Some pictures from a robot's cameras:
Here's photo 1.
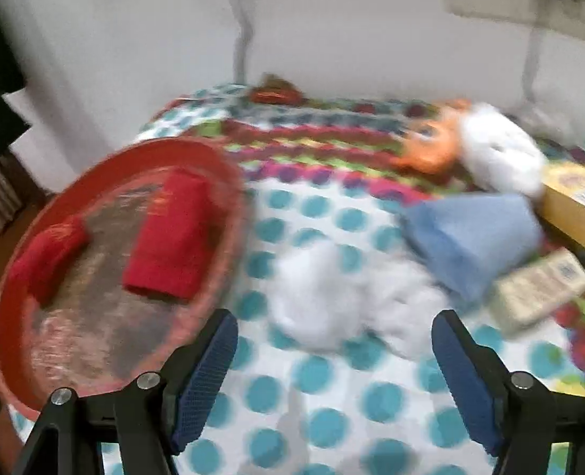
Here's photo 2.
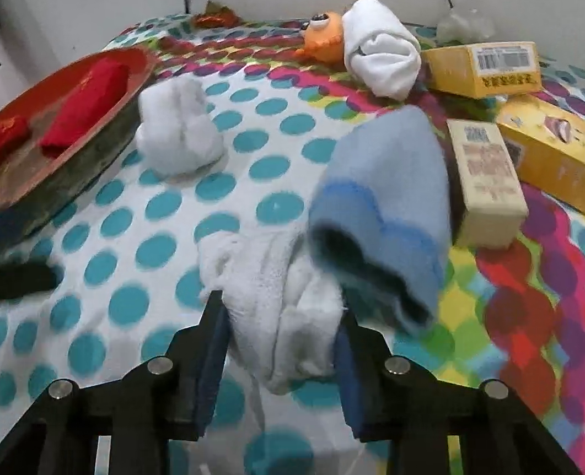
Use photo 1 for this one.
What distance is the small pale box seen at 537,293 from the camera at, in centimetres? Around 14.1 centimeters.
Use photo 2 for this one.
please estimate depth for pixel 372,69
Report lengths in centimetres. Its depth is about 20.0 centimeters.
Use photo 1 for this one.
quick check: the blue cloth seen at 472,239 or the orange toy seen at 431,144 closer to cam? The blue cloth is closer.
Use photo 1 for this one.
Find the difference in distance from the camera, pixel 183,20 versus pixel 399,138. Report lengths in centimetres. I'd say 8.8 centimeters.
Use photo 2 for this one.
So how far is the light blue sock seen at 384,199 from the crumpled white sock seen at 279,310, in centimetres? That's roughly 5.0 centimeters.
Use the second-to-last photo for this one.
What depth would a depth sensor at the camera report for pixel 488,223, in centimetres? Pixel 488,223 sits about 16.7 centimeters away.
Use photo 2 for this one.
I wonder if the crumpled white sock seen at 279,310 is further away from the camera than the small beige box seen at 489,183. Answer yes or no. No.
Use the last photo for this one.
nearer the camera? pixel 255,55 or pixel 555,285 Pixel 555,285, I think.
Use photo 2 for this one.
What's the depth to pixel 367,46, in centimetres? 19.6 centimeters.
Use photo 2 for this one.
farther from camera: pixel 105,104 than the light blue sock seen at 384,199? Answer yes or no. Yes.
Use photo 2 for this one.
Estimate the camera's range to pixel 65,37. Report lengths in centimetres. It's about 59.0 centimeters away.
